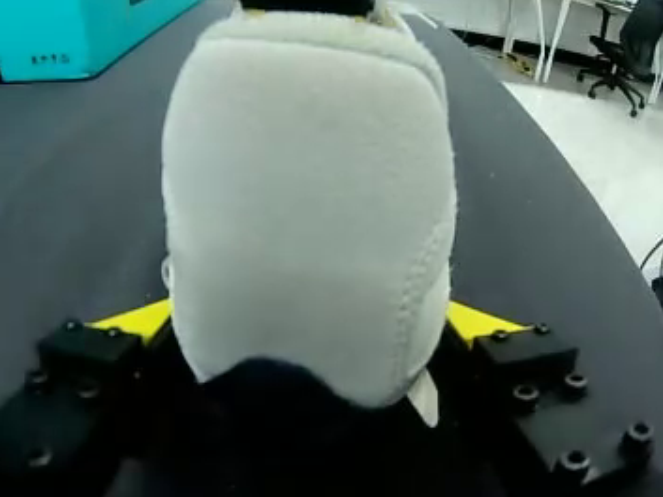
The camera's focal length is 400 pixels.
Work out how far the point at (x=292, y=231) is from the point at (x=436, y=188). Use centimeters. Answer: 2.4
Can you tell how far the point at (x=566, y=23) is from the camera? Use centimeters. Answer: 253.0
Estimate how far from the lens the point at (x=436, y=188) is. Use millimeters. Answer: 61
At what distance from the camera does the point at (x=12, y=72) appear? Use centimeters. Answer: 27.9
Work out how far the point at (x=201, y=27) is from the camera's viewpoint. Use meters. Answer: 0.427
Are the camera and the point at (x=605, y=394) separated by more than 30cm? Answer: No
